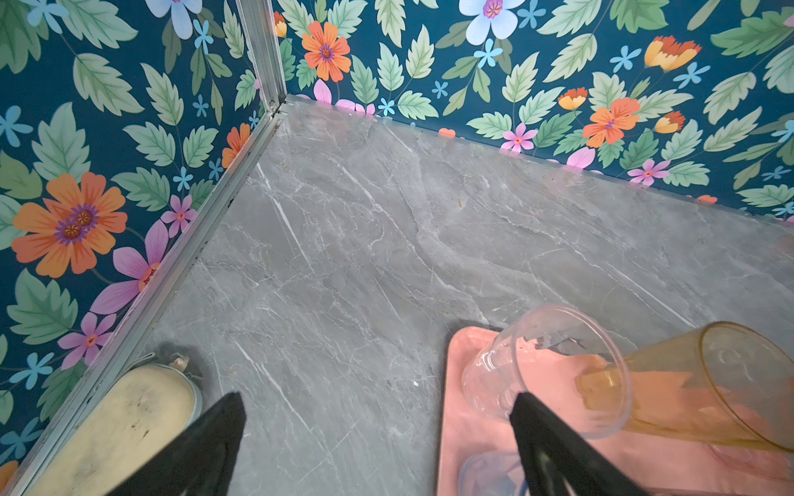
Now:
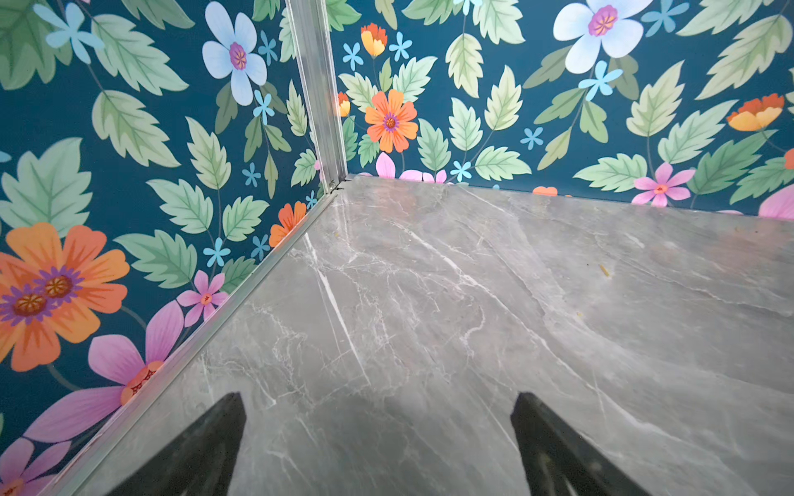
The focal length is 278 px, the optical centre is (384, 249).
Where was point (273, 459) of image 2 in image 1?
[263, 311]
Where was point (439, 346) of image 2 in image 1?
[355, 250]
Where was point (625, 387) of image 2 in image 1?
[446, 269]
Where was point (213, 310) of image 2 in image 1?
[187, 224]
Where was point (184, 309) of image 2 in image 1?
[167, 225]
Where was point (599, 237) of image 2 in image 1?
[467, 178]
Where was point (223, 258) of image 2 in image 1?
[189, 183]
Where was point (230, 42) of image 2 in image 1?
out of view
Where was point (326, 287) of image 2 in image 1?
[279, 210]
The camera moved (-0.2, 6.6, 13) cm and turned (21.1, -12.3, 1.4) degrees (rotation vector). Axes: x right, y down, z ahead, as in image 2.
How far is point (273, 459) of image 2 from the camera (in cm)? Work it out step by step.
Same point in image 1: (263, 311)
Lens distortion: small, but non-square pixels can throw off triangulation
Depth ≈ 17.1 cm
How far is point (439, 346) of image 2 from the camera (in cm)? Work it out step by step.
Same point in image 1: (355, 250)
Lens distortion: small
Corrected for the turn = (355, 250) rotated by (-21.1, 12.3, -1.4) degrees = (417, 358)
Disparity in x = 417 - 439 = -22 px
Pixels from centre = 417 - 384 = 33 px
Depth = (focal length · move right - pixels from centre · move ahead) / disparity = (278 · (-0.2) - 33 · 13) / (-22) = (-55.6 - 429) / (-22) = -484.6 / (-22) = 22.0 cm
